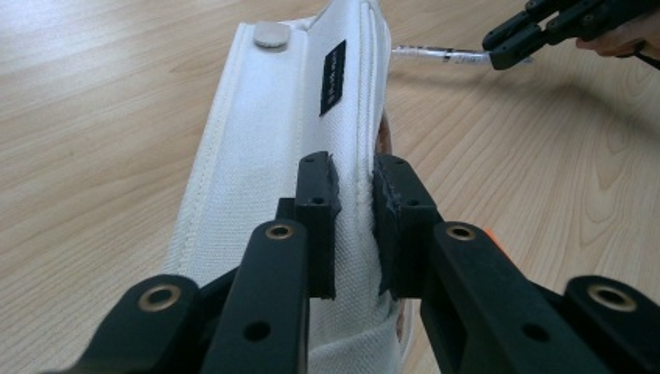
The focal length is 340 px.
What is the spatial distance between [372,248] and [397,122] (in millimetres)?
175

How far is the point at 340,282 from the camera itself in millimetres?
99

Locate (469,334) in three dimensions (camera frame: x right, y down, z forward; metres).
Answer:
(0.024, 0.026, 0.059)

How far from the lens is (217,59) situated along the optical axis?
0.251m

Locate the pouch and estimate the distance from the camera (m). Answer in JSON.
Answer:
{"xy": [280, 141], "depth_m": 0.202}

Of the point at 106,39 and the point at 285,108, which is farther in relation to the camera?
the point at 106,39

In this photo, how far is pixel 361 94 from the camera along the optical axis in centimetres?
14.7

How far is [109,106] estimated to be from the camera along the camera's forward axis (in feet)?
0.678

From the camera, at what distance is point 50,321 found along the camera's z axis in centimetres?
14.1

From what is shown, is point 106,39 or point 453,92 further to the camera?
point 453,92

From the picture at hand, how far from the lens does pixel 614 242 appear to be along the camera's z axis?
0.240 meters

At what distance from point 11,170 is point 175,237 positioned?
91 millimetres

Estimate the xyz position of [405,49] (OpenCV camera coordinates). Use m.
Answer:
(0.064, -0.117, 0.286)

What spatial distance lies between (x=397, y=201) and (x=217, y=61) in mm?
216

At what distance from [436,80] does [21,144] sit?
0.297 meters

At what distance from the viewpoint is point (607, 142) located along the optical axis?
1.011 ft

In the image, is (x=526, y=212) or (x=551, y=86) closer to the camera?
(x=526, y=212)

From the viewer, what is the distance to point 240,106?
0.215 metres
